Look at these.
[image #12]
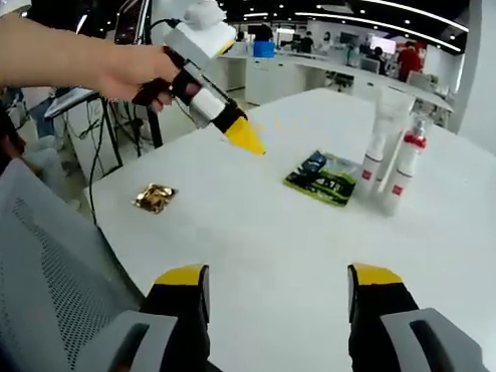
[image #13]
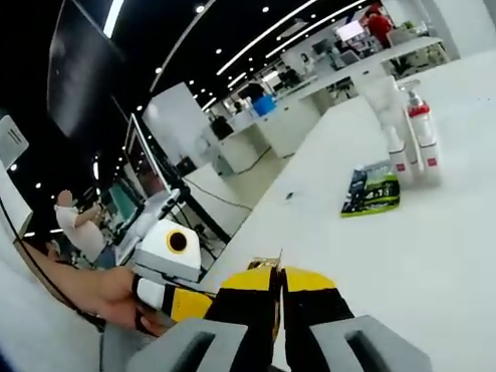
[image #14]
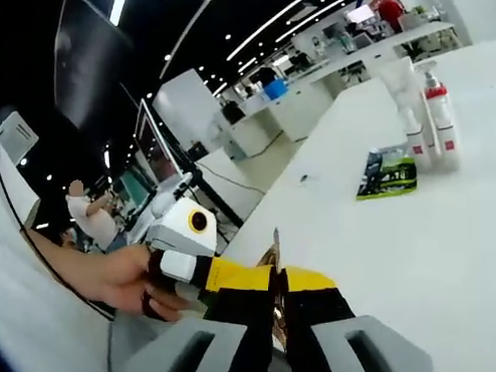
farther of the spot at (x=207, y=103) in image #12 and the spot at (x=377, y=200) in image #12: The spot at (x=377, y=200) in image #12
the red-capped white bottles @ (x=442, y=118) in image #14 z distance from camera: 186 millimeters
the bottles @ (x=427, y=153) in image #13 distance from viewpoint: 222 millimeters
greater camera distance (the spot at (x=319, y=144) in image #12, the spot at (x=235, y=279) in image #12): The spot at (x=319, y=144) in image #12
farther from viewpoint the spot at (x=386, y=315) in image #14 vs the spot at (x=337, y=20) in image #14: The spot at (x=337, y=20) in image #14
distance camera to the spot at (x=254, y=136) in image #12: 237 millimeters
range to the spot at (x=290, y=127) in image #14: 2982 millimeters
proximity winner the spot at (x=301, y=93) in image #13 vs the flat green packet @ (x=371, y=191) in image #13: The flat green packet @ (x=371, y=191) in image #13
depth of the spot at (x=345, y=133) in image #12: 540 millimeters
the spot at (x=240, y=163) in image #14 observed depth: 4228 millimeters
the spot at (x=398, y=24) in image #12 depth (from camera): 3235 millimeters
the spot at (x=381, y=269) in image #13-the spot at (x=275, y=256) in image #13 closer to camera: The spot at (x=381, y=269) in image #13
